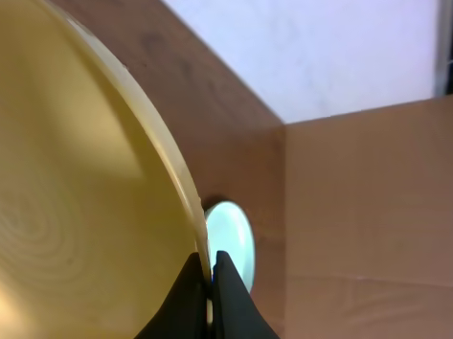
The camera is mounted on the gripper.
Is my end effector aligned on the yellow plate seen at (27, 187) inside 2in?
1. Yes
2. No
2

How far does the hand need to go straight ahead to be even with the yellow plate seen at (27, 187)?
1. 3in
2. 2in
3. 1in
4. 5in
3

